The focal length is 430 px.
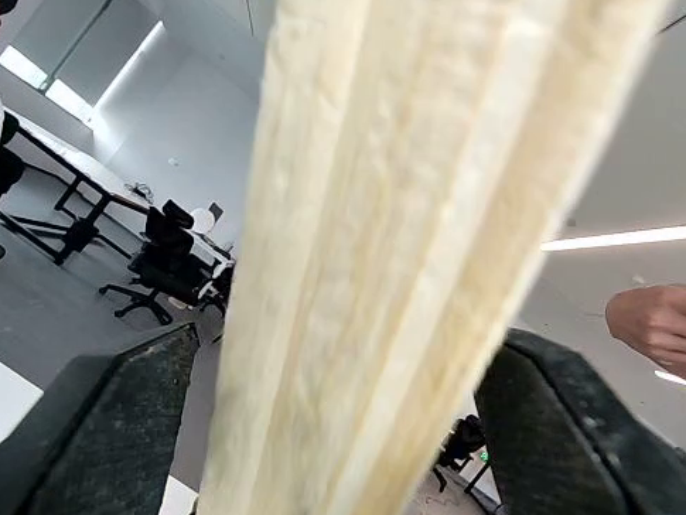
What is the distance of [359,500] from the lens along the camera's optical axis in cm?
6.8

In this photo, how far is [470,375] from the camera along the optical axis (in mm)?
63

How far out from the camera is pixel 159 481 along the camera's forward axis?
0.074 meters

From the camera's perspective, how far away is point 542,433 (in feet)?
0.216

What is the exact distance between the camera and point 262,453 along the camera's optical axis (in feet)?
0.252

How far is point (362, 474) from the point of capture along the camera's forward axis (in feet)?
0.219

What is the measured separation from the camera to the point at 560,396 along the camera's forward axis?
0.064 metres

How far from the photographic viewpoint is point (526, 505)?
0.225 feet

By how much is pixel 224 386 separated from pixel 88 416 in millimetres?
33

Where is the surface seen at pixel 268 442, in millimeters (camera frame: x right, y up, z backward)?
(-14, -34, -76)

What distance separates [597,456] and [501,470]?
0.086 feet

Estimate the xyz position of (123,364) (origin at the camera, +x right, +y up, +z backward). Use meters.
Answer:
(-0.036, -0.017, -0.066)

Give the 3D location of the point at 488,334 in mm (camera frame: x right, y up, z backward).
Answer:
(21, -11, -62)

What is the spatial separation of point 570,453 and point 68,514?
0.218 feet

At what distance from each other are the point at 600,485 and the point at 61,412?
7.1 centimetres

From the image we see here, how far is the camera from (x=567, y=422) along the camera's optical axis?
0.200ft
